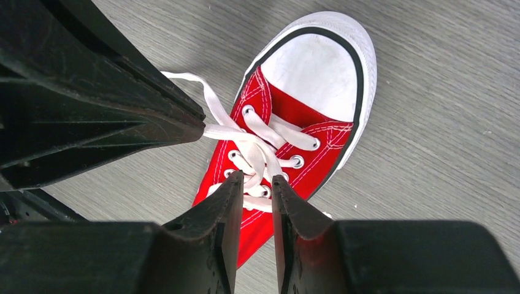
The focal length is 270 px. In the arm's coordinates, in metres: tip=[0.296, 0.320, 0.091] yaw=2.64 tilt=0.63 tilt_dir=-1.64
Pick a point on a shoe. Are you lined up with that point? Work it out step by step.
Shoe: pixel (289, 131)
Where the gripper would land if lowered straight down: (266, 164)
Offset right in the picture ≈ 0.011 m
Offset up in the picture ≈ 0.019 m
Picture right, in the arm's axes = (cos(yaw), sin(yaw)) = (cos(2.64), sin(2.64)) = (-0.877, 0.481)
Picture up, in the arm's axes = (-sin(yaw), cos(yaw)) = (-0.481, -0.877)
Move = offset right * picture right + offset up * picture up = 0.011 * (-0.877, 0.481) + 0.019 * (-0.481, -0.877) = (-0.019, -0.011) m
New position = tip + move = (0.296, 0.320) + (-0.019, -0.011) = (0.277, 0.309) m
Length of the move = sqrt((-0.019)^2 + (-0.011)^2) = 0.022 m
Lined up (within 0.02 m)? 0.022 >= 0.02, so no
